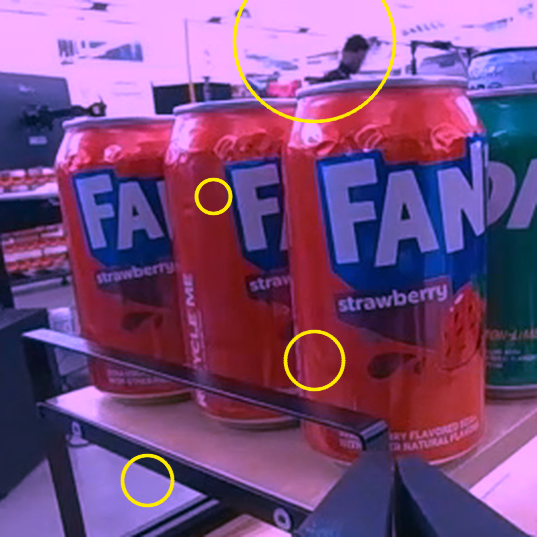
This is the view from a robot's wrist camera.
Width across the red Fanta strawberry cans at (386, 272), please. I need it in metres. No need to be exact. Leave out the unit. 0.06
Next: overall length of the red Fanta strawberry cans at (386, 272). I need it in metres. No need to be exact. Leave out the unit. 0.10
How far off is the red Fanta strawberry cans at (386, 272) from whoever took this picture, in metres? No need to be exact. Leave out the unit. 0.19
